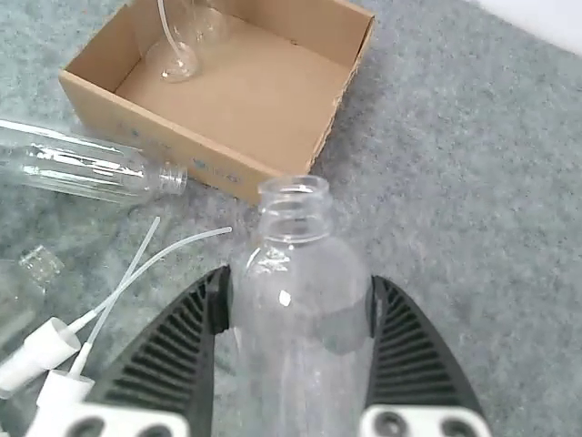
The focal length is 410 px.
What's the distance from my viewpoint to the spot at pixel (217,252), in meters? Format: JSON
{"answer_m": 0.274}
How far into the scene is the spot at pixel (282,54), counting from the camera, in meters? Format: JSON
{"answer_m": 0.356}
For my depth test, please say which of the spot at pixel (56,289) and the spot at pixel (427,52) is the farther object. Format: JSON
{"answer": "spot at pixel (427,52)"}
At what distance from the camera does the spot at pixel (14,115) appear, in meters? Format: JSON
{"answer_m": 0.297}
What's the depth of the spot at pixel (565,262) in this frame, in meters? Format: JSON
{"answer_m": 0.306}
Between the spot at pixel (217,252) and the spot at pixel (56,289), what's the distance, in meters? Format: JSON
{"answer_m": 0.096}
